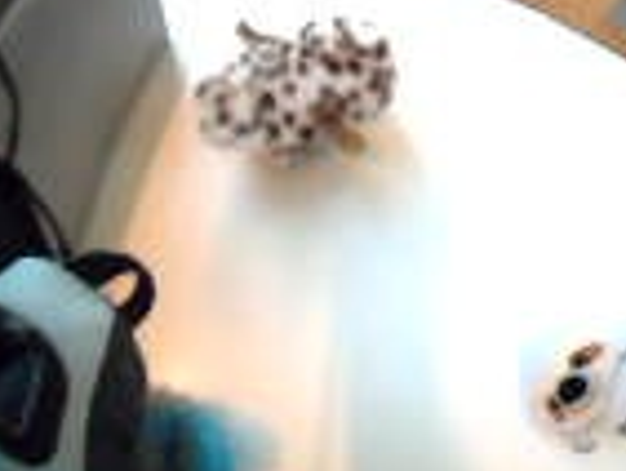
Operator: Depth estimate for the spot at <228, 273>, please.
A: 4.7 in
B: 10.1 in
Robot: B: 10.1 in
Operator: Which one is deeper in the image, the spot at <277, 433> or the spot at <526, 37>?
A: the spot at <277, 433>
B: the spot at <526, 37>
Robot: B: the spot at <526, 37>
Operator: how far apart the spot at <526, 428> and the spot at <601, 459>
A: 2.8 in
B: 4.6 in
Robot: B: 4.6 in
